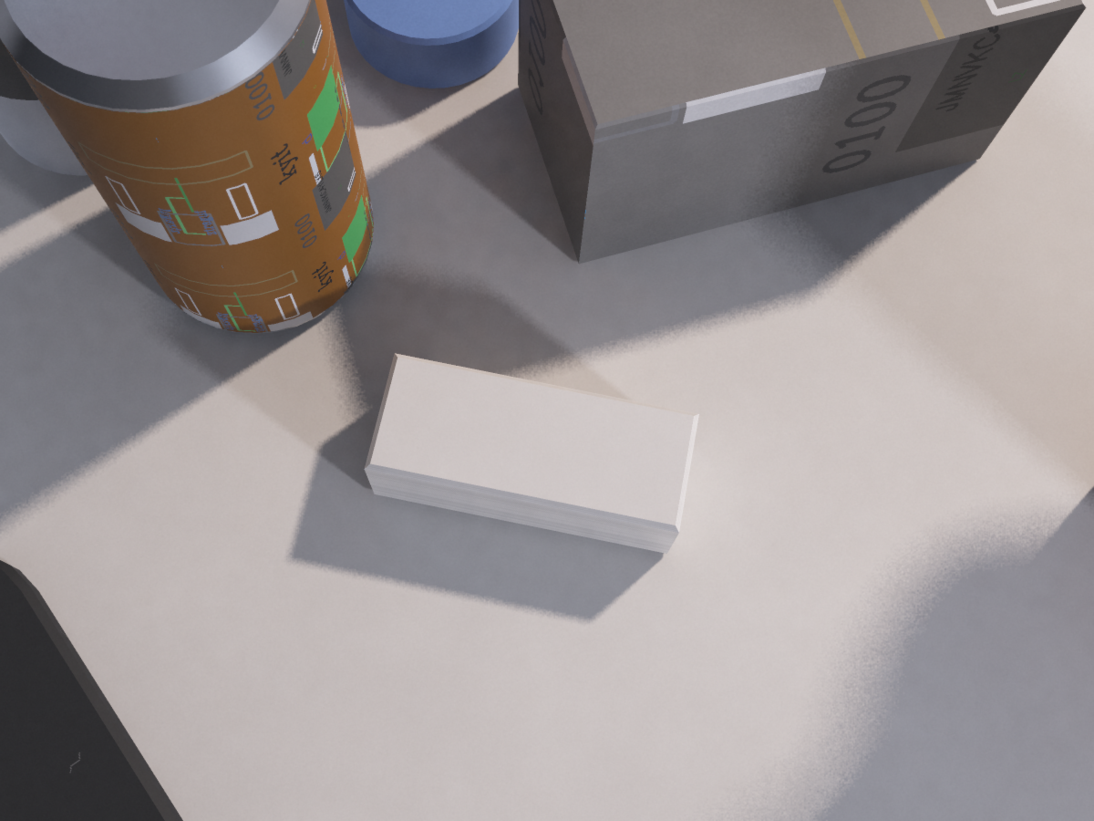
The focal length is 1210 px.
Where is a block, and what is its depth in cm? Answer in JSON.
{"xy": [532, 453], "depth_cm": 31.1}
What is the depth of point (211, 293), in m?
0.319
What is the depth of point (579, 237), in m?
0.346
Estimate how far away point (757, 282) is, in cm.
35.9
